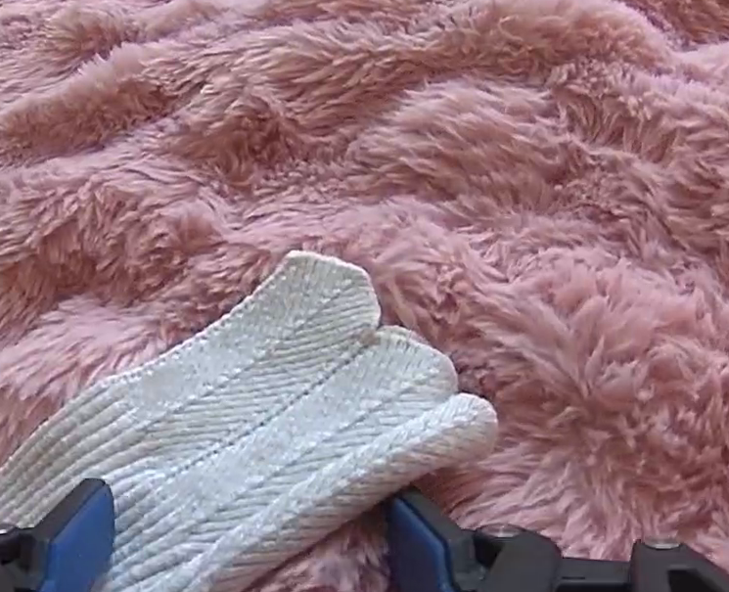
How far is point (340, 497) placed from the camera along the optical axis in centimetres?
14.1

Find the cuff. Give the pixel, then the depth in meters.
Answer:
[317, 384], 0.165 meters

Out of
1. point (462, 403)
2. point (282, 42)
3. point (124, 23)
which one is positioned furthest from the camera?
point (124, 23)

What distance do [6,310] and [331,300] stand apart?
11.0 cm

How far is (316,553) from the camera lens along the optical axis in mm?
138

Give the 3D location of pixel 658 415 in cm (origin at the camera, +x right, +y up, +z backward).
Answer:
(6.4, -2.4, -14.6)

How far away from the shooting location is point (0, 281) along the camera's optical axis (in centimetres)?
21.7

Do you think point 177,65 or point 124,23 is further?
point 124,23

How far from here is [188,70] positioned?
0.852 ft

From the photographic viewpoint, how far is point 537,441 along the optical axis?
0.149 metres

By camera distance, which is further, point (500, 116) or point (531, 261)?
point (500, 116)

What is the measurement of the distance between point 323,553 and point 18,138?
0.231 m

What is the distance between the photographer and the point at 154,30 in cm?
29.7

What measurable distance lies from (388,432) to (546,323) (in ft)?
0.153

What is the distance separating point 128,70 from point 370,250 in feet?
0.462

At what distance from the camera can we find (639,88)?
0.210 meters

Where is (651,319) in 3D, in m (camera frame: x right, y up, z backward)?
(0.066, -0.005, -0.157)

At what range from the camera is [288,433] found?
156 mm
